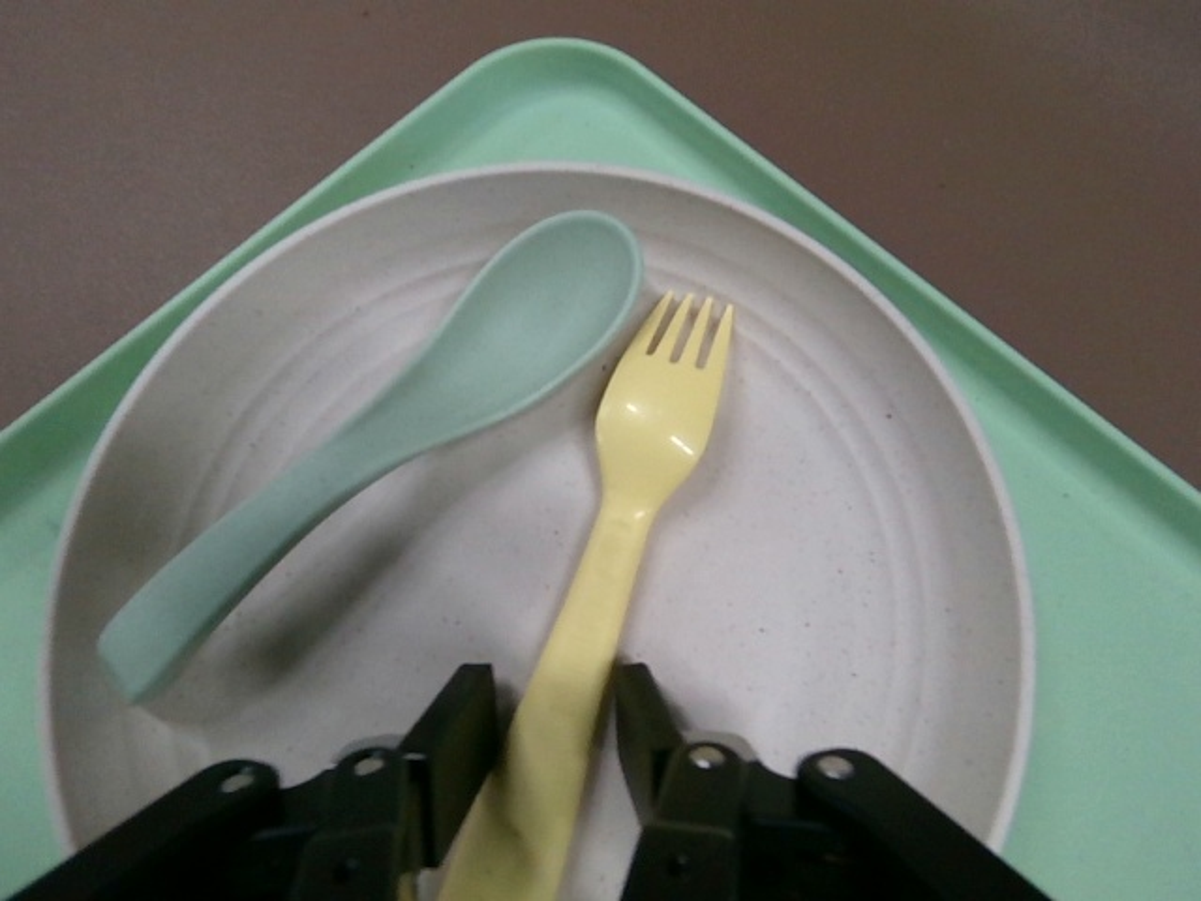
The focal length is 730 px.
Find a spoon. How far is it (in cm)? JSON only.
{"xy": [413, 415], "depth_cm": 16.1}
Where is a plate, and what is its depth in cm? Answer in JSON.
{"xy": [845, 564], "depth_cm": 16.3}
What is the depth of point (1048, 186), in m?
0.205
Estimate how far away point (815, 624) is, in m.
0.160
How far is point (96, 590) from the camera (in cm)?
14.8
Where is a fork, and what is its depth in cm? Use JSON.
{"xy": [650, 451], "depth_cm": 16.1}
